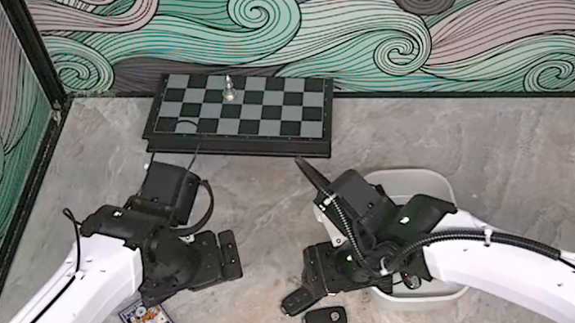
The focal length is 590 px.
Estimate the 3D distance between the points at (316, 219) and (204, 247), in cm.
31.4
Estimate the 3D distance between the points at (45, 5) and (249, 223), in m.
0.565
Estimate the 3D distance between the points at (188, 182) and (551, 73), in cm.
86.5
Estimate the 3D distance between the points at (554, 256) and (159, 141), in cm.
79.1
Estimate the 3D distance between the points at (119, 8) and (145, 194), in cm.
56.6
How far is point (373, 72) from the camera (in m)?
1.234
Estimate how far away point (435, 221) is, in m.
0.614
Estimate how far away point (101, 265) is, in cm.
54.8
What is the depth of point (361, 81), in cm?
125.8
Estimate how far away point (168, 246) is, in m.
0.632
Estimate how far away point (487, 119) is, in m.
1.204
